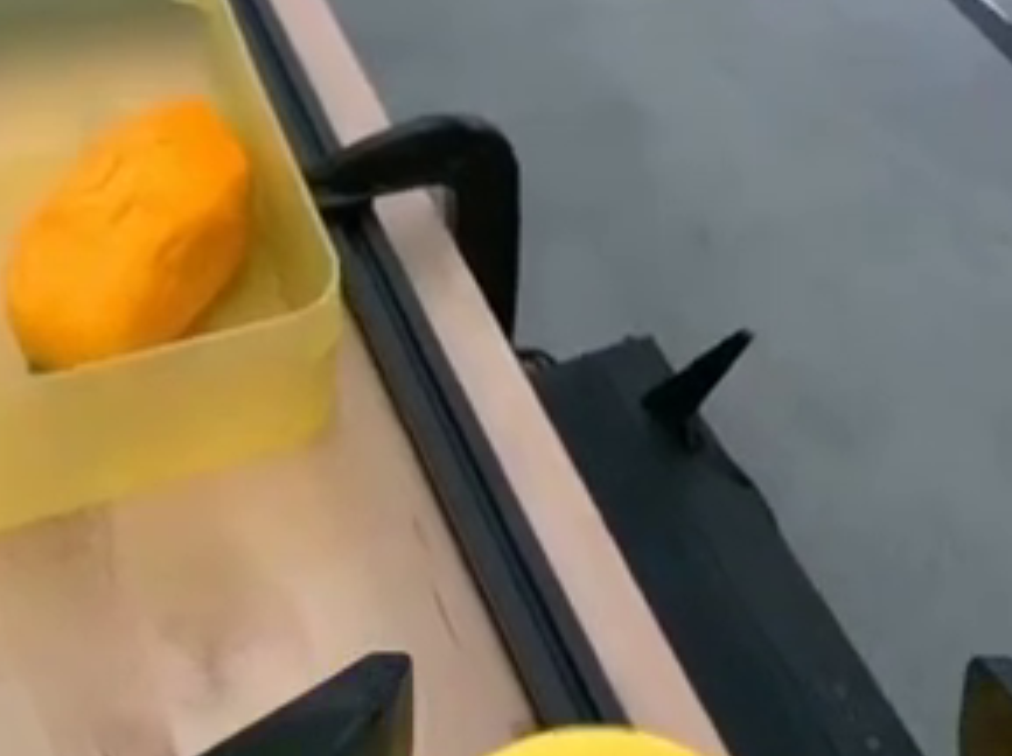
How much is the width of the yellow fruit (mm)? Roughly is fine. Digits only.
58

